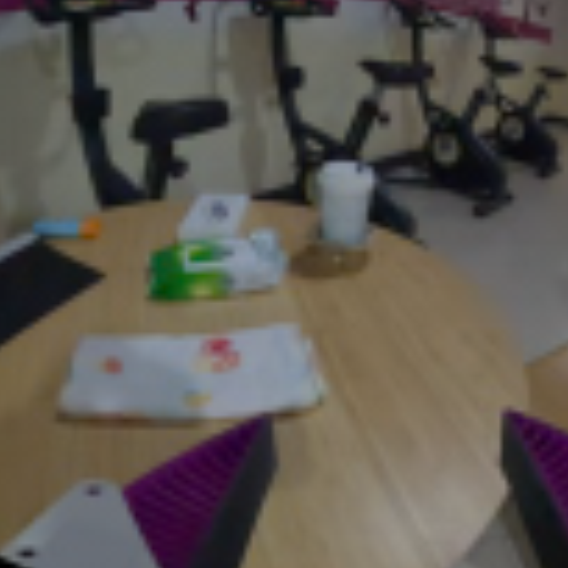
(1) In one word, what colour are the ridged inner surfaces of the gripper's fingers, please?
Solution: Purple
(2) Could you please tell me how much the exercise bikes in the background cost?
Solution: Sorry, I can't tell their price.
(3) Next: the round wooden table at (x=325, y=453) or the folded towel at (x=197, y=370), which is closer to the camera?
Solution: The round wooden table.
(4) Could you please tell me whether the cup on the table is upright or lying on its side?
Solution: The cup is standing upright.
